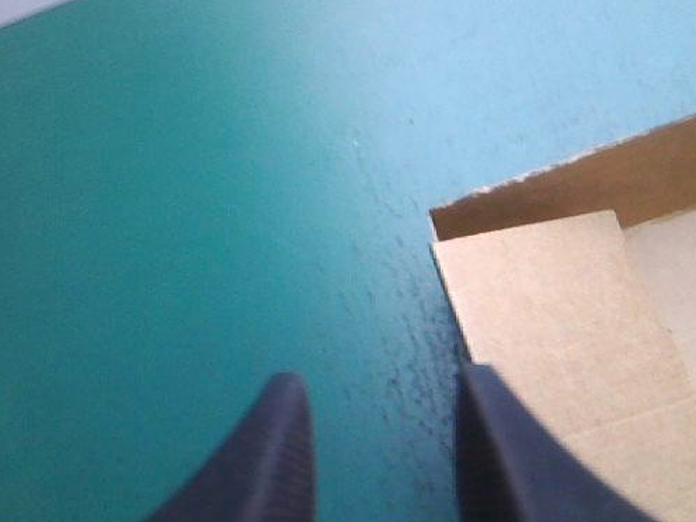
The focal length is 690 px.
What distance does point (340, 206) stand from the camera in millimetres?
429

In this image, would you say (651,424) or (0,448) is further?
(0,448)

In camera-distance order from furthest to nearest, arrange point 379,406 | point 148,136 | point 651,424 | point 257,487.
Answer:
1. point 148,136
2. point 379,406
3. point 651,424
4. point 257,487

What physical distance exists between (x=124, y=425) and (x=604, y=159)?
1.014 ft

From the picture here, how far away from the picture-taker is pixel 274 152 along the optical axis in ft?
1.469

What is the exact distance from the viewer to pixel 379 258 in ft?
1.366

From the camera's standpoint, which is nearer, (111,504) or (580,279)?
(580,279)

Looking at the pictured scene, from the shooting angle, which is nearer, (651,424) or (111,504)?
(651,424)

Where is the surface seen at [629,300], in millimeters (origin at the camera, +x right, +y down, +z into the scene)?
(125, 18, 306)

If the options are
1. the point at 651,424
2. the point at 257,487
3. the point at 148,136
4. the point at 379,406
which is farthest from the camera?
the point at 148,136

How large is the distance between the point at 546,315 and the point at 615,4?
0.238 meters

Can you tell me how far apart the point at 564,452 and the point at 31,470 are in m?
0.417

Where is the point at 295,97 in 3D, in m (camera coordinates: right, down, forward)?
(-0.034, -0.108, 0.454)

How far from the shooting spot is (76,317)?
1.469 ft

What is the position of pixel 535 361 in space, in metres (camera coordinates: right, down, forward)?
(0.078, 0.042, 0.286)

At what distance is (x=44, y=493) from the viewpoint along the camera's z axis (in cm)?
42.4

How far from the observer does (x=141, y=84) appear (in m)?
0.480

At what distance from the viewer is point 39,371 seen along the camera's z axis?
444 mm

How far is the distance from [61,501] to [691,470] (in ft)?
1.115

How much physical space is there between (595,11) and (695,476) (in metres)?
0.282

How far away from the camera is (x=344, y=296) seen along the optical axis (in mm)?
415

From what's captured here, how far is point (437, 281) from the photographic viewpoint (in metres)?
0.406

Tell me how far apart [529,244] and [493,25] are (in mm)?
196
